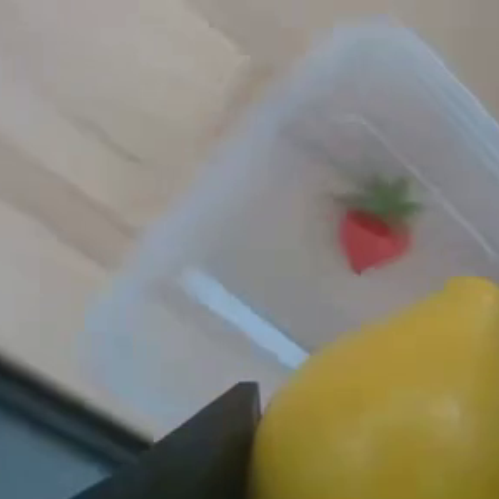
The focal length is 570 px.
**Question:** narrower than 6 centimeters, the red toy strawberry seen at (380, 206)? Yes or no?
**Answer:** yes

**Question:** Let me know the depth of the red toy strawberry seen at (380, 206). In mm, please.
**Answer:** 270

